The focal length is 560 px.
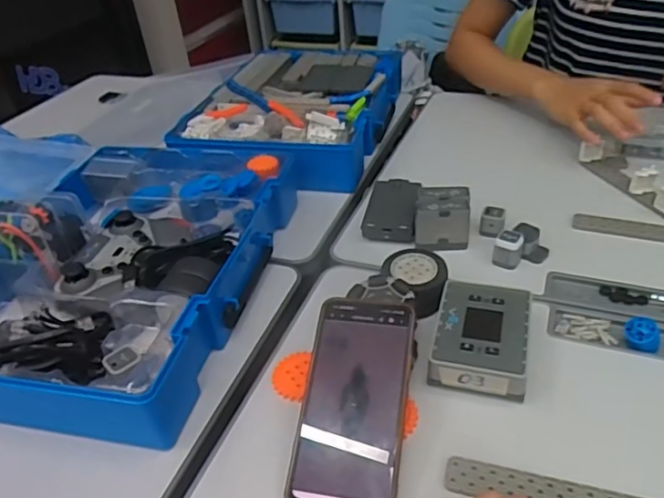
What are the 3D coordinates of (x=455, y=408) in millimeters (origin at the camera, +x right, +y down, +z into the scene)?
(97, 125, 443)

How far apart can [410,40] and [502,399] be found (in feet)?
3.786

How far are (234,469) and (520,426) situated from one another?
21.8 cm

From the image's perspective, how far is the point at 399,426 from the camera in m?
0.404

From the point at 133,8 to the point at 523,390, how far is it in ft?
6.217

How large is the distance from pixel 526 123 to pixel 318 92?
0.303 meters

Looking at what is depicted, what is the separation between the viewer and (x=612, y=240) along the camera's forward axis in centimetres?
59.3

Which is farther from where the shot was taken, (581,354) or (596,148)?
(596,148)

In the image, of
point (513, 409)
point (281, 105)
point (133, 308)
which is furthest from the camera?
point (281, 105)

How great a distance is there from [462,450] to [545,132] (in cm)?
50.8

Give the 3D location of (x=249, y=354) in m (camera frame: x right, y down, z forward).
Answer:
(-0.074, 0.094, 0.504)

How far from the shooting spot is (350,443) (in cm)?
39.9

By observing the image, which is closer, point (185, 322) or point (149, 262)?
point (185, 322)

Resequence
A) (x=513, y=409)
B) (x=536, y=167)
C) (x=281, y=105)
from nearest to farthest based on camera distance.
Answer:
(x=513, y=409) → (x=536, y=167) → (x=281, y=105)

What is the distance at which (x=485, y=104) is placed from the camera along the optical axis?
856 mm

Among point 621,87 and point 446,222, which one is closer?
point 446,222

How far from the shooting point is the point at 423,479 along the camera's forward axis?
399mm

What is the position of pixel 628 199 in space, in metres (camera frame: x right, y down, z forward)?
(0.341, -0.057, 0.646)

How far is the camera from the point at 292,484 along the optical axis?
1.281ft

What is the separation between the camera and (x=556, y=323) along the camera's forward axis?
0.505 metres

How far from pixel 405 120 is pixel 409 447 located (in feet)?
2.034

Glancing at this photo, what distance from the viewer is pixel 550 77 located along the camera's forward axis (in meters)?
0.763

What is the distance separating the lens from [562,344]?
19.04 inches
